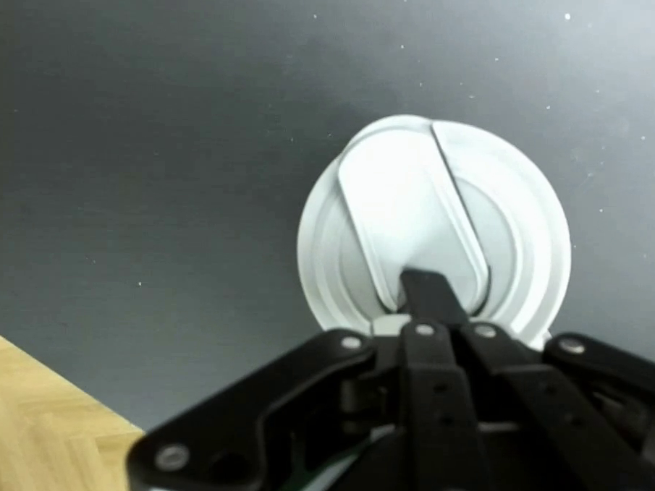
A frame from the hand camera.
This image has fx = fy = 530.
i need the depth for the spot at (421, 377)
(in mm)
101 mm

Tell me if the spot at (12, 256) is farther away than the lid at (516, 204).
Yes

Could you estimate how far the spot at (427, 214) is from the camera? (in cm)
18.1 cm

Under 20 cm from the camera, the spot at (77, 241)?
No

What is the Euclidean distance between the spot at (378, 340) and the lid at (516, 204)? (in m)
0.086 m

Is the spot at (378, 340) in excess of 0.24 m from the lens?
No

